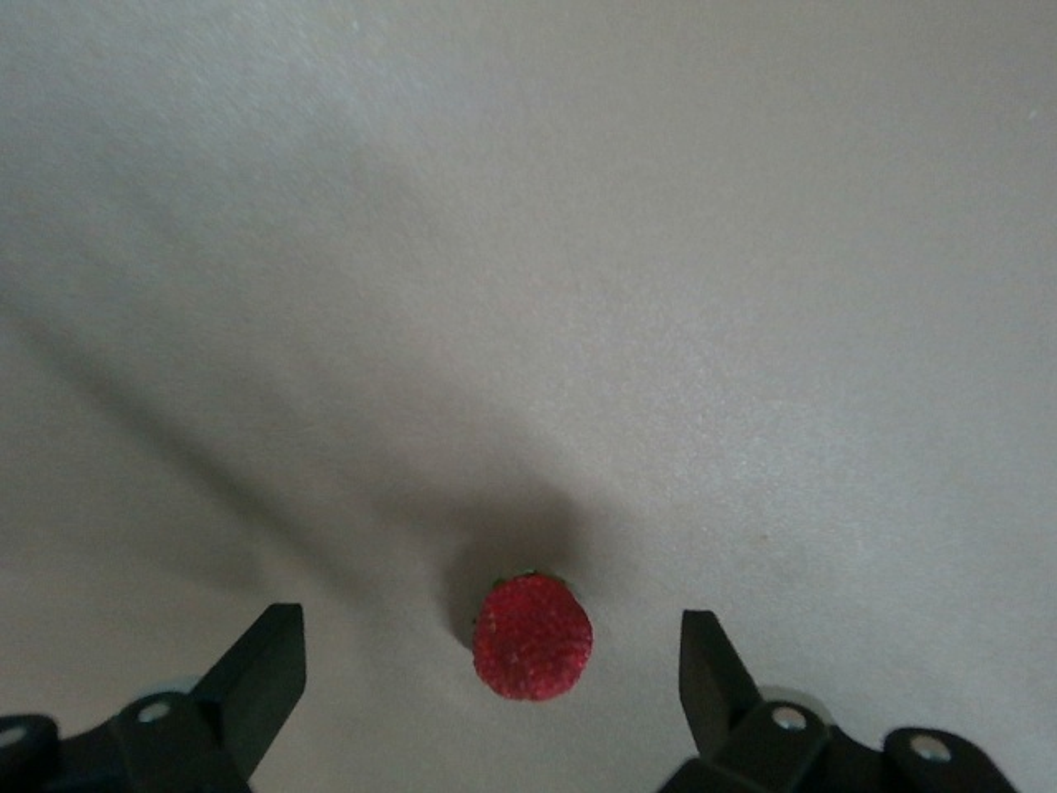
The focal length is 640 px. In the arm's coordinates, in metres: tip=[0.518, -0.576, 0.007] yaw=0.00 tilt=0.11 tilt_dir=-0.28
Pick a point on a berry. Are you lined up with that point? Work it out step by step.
Berry: pixel (532, 636)
Where the gripper would land: (493, 645)
Gap right in the image ≈ 0.009 m
Gap up in the image ≈ 0.008 m
Image right, in the arm's axes = (cos(yaw), sin(yaw)) = (cos(0.00), sin(0.00)) = (1.000, 0.000)
Image up, in the arm's axes = (-sin(yaw), cos(yaw)) = (0.000, 1.000)
Move = gap right × image right + gap up × image up = 0.009 × (1.000, 0.000) + 0.008 × (0.000, 1.000) = (0.009, 0.008) m
Target = tip + move = (0.518, -0.576) + (0.009, 0.008) = (0.527, -0.568) m
Length of the move = √(0.009² + 0.008²) = 0.012 m
Lined up (within 0.02 m)? 0.012 < 0.02, so yes
